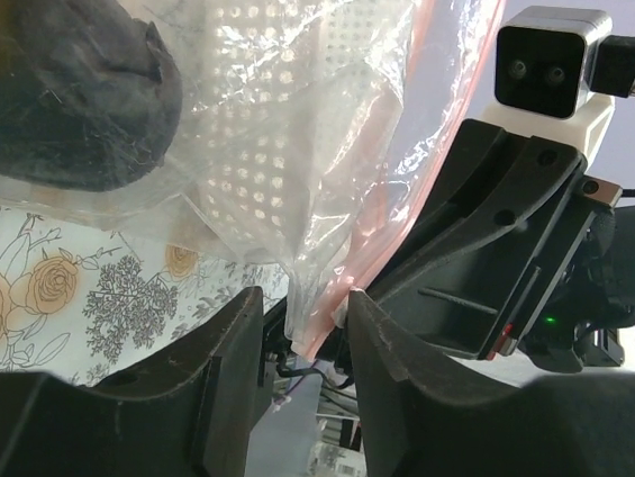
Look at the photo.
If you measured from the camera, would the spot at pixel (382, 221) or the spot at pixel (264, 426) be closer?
It looks like the spot at pixel (382, 221) is nearer.
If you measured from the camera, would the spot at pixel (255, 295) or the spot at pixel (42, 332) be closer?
It looks like the spot at pixel (255, 295) is nearer.
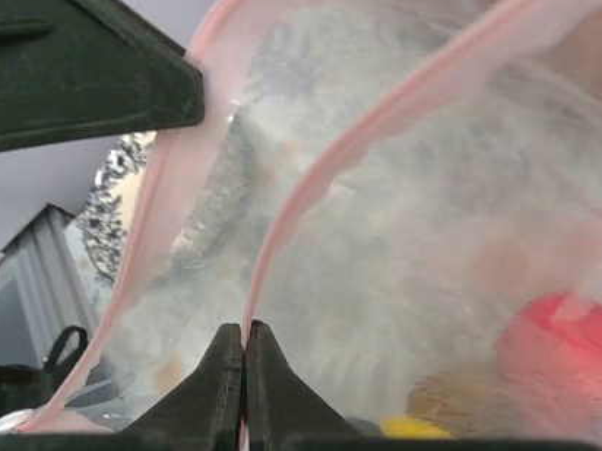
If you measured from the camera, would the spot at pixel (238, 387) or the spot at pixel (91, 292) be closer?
It looks like the spot at pixel (238, 387) is nearer.
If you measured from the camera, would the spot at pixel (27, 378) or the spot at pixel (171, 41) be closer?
It looks like the spot at pixel (171, 41) is nearer.
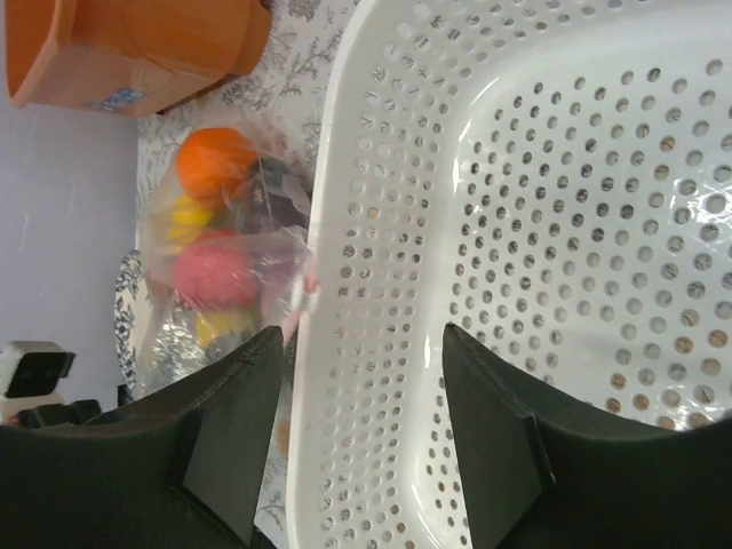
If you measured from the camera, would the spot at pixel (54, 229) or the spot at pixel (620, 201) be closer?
It looks like the spot at pixel (620, 201) is nearer.
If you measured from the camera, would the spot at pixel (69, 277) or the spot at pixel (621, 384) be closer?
It looks like the spot at pixel (621, 384) is nearer.
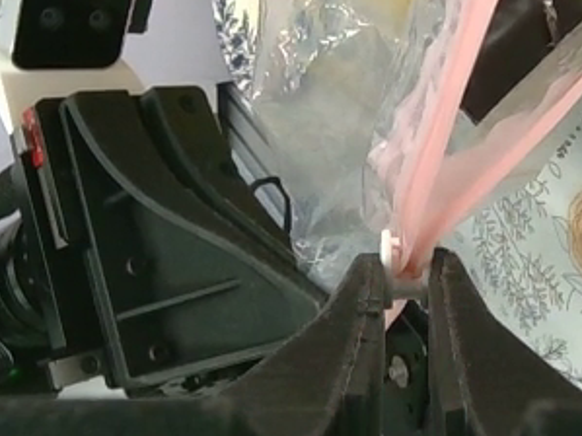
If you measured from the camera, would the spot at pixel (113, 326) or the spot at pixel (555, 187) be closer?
It looks like the spot at pixel (113, 326) is nearer.
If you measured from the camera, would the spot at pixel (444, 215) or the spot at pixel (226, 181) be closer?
It looks like the spot at pixel (444, 215) is nearer.
